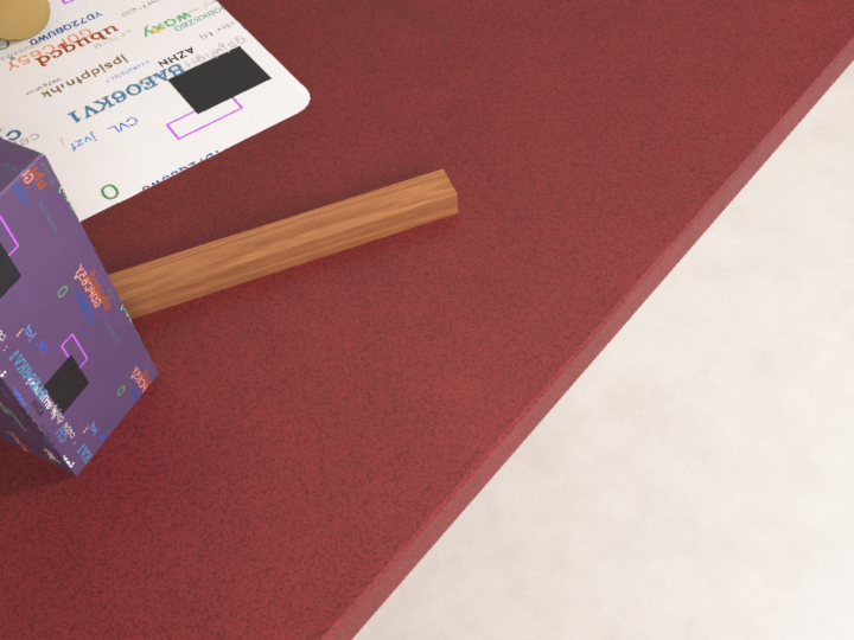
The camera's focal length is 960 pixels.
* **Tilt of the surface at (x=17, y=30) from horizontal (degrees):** 90°
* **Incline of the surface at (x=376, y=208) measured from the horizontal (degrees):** 0°
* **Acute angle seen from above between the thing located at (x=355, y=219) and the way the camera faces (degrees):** 74°
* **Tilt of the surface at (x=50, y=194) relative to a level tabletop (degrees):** 90°
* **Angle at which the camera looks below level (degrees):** 53°
